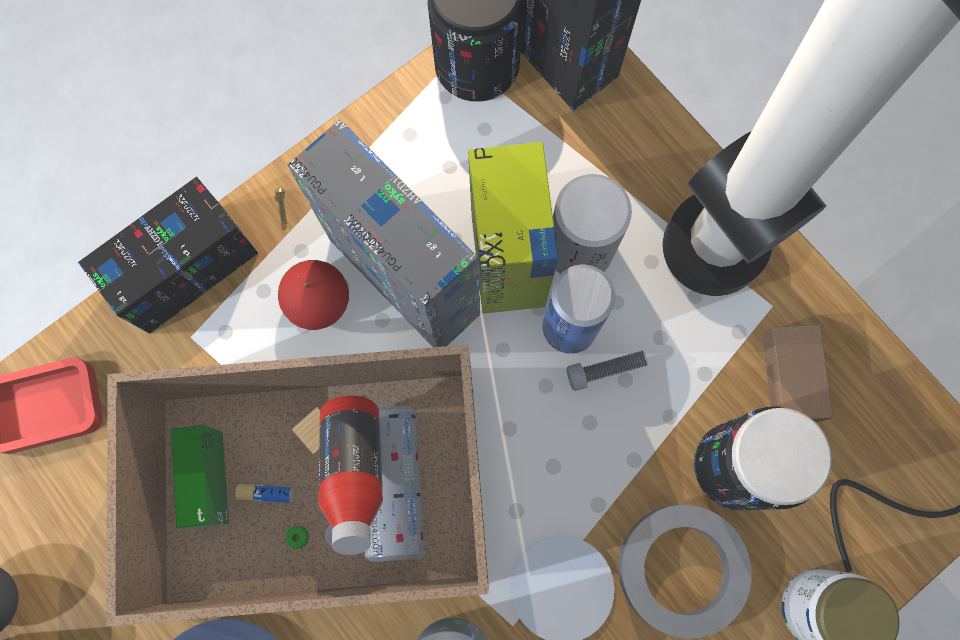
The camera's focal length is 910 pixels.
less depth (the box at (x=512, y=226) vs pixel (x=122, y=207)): The box at (x=512, y=226)
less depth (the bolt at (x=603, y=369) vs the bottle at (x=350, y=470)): The bottle
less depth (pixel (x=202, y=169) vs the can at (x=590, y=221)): The can at (x=590, y=221)
